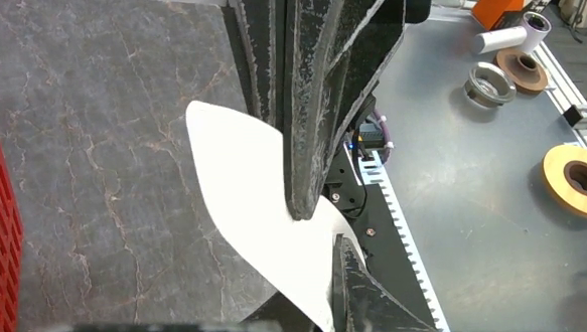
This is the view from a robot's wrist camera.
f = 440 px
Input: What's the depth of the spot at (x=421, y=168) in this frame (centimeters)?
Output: Around 54.8 centimetres.
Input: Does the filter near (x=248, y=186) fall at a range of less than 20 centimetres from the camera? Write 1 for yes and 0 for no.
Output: 1
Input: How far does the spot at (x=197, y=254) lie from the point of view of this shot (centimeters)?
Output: Roughly 42.2 centimetres.
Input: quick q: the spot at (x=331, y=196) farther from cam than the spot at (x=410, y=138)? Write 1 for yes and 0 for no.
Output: 0
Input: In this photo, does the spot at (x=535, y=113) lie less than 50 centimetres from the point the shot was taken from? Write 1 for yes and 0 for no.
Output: 0
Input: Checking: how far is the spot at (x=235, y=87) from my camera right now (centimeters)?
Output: Looks like 55.9 centimetres.
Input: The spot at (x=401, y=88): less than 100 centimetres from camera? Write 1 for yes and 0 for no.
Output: 1
